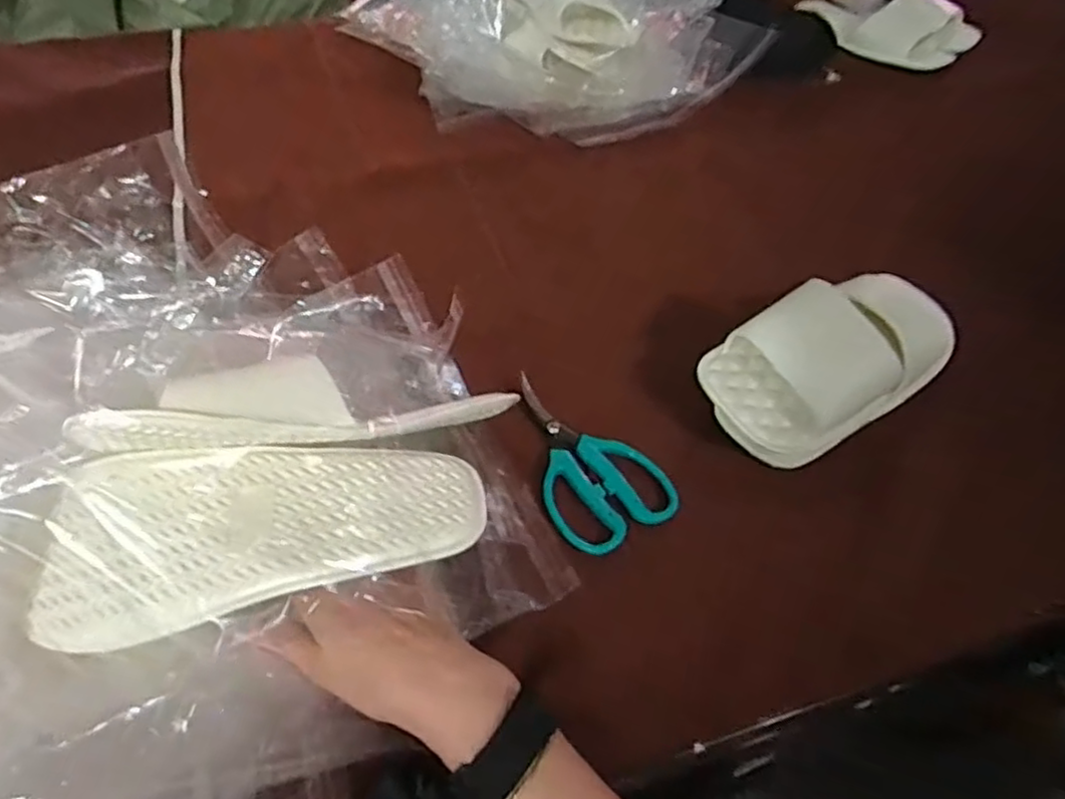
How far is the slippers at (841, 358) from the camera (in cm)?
53.6
